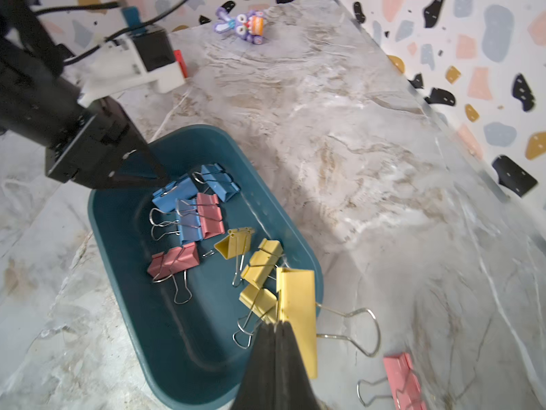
(1) Find the depth of point (x=429, y=38). (in centimetres) Format: JSON
Solution: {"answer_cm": 35.9}
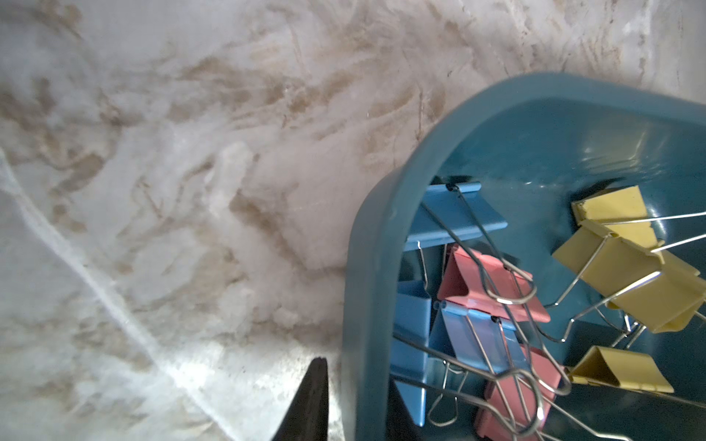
(2) Find the depth of point (x=256, y=396). (in centimetres) Format: JSON
Solution: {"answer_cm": 11.2}
